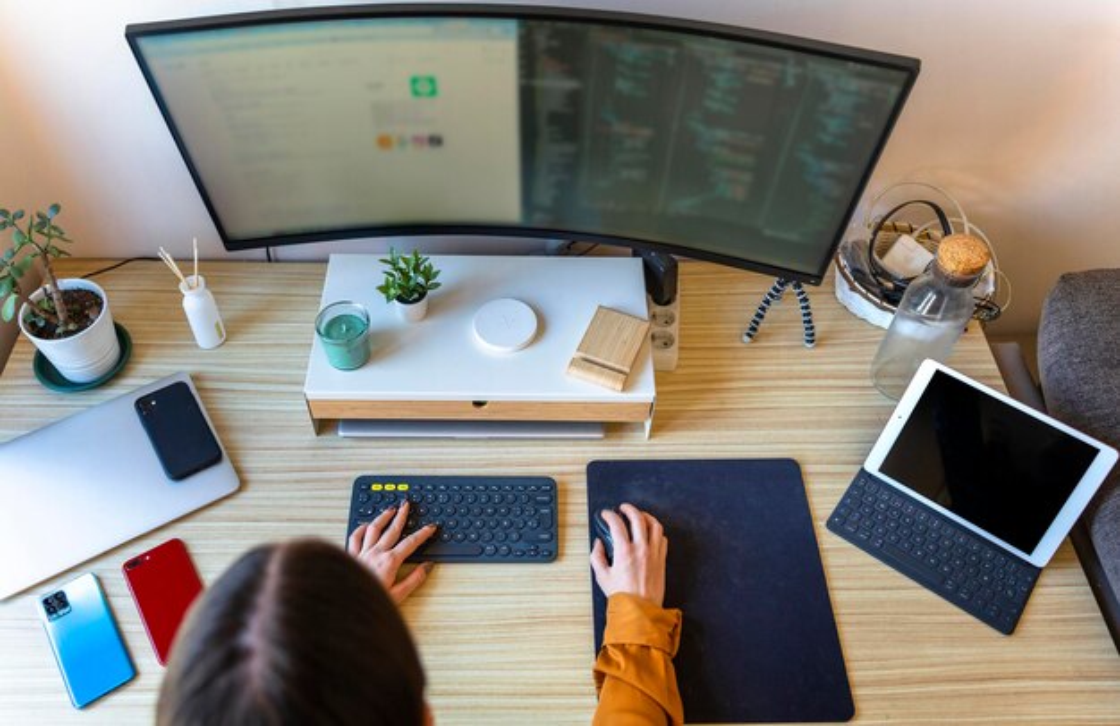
(1) Tell me the distance from the viewpoint to the monitor stand near (473, 365). Round it.
Solution: 1.5 meters.
(2) Tell me the distance from the viewpoint to the black wireless keyboard near (934, 551). Round it.
Solution: 1.4 meters.
(3) Tell me the distance from the viewpoint to the blue smartphone near (84, 641). Round it.
Solution: 1.3 meters.
(4) Tell me the distance from the viewpoint to the glass jar near (931, 313). Round it.
Solution: 1.5 meters.
(5) Tell me the distance from the viewpoint to the surface at (909, 537). Round it.
Solution: 1.4 meters.
